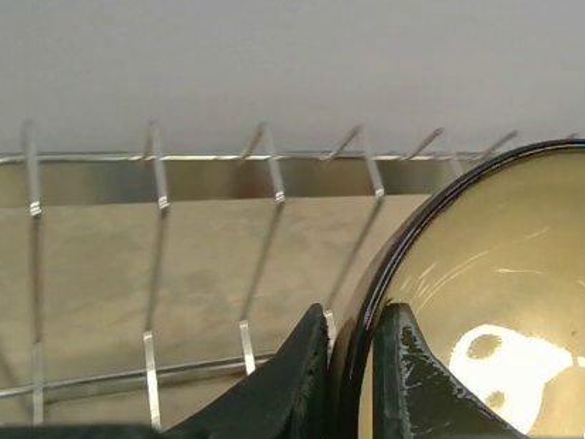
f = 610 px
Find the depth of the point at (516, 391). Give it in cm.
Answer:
The point at (516, 391) sits about 16.2 cm away.
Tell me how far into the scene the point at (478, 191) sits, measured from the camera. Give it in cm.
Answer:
It's about 13.5 cm away.
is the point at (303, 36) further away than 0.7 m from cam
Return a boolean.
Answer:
false
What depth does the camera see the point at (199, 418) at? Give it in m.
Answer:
Roughly 0.087 m.
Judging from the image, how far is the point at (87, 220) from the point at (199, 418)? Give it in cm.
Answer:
It comes to 50.8 cm.
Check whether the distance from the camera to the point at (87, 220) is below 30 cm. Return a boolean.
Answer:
false
